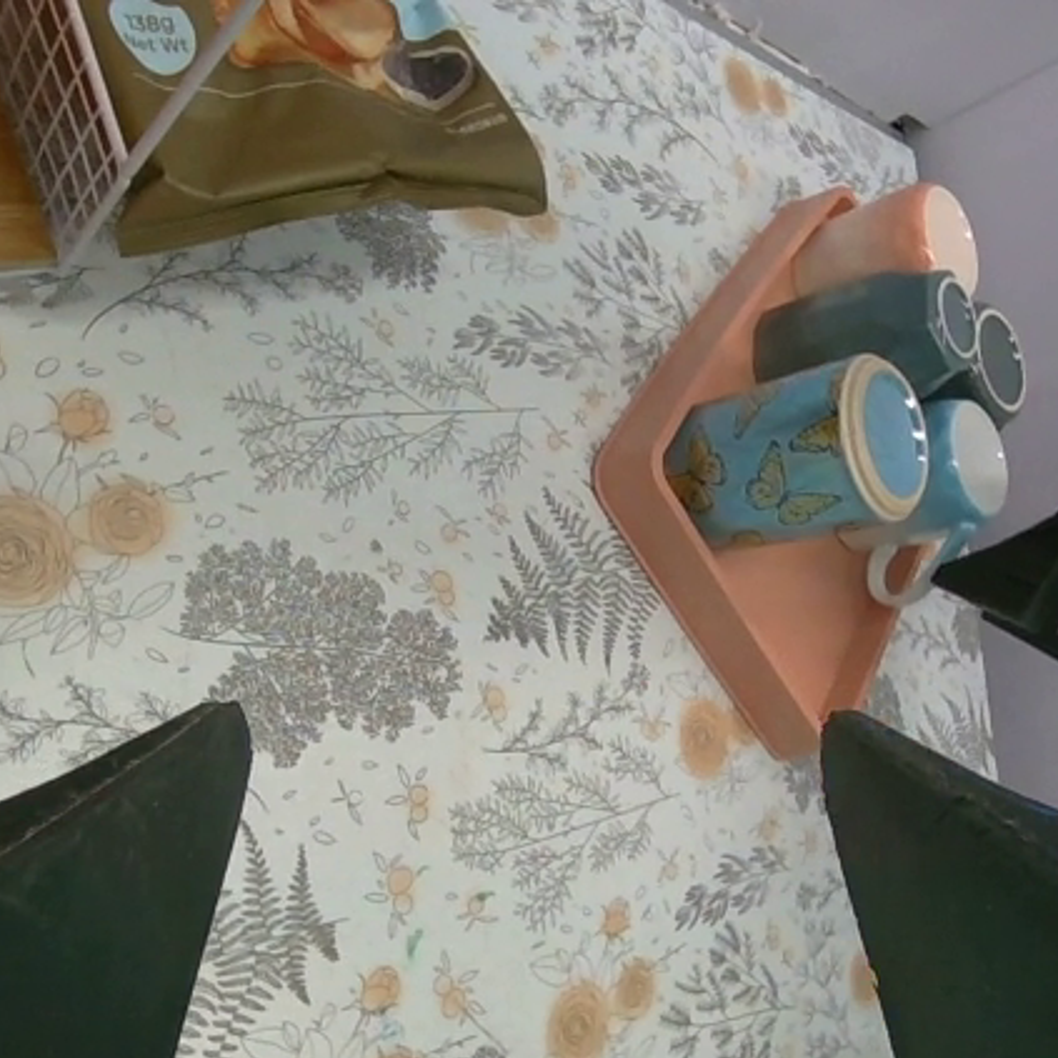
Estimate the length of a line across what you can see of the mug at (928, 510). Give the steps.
Real size: about 13.0 cm
Edges: (872, 594), (989, 419)
Apparent size = sqrt((989 - 872)^2 + (594 - 419)^2) = 211 px
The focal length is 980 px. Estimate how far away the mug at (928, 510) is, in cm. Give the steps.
Depth = focal length * real size / apparent size = 980 * 13.0 / 211 = 60.4 cm
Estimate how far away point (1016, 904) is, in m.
0.089
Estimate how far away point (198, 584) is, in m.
0.372
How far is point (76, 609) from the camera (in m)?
0.342
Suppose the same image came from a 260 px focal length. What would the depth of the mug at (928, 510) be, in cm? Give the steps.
Depth = focal length * real size / apparent size = 260 * 13.0 / 211 = 16.0 cm
